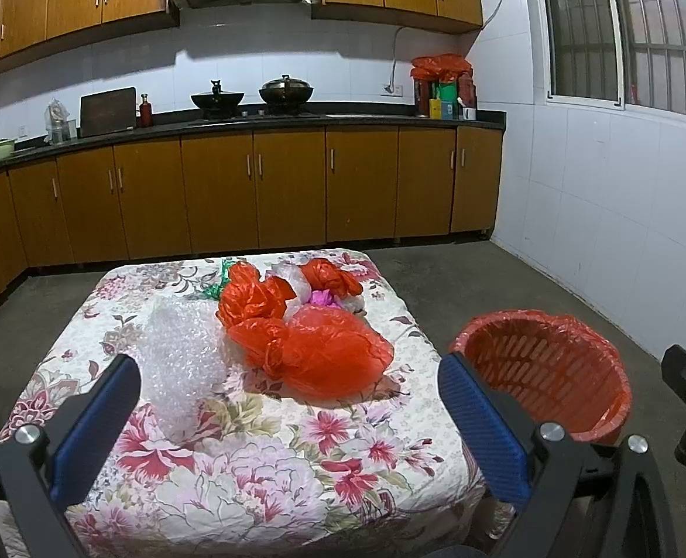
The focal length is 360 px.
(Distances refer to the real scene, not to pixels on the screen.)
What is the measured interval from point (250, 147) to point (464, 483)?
174.3 centimetres

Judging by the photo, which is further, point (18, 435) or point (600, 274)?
point (600, 274)

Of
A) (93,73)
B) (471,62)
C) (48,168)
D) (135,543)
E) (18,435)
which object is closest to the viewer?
(18,435)

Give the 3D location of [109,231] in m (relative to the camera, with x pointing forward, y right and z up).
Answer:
(1.655, -1.271, 0.250)

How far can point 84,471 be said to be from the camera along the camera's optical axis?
0.064 meters

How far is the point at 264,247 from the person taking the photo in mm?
1937

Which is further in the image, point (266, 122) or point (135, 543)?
point (266, 122)

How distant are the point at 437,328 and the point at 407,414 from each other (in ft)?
3.579

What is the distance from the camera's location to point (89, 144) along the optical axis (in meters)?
1.440

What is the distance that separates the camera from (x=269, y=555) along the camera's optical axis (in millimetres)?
246

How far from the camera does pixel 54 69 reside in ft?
5.081

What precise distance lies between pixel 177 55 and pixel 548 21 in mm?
2328

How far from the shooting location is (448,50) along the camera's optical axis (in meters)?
2.209

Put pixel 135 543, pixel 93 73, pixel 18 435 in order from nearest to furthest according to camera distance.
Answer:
pixel 18 435, pixel 135 543, pixel 93 73

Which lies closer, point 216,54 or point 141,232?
point 141,232

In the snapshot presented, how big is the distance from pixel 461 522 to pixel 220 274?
0.562 metres

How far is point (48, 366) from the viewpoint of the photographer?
0.360m

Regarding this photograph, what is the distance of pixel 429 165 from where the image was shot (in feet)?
6.479

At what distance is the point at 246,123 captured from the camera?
1.633m

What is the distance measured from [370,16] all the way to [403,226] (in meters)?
1.397

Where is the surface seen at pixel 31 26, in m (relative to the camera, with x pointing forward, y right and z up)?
(1.109, -1.808, 1.526)

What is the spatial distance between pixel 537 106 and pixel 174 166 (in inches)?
79.89

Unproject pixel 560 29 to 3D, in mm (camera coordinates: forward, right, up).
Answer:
(1423, 1345, 1388)
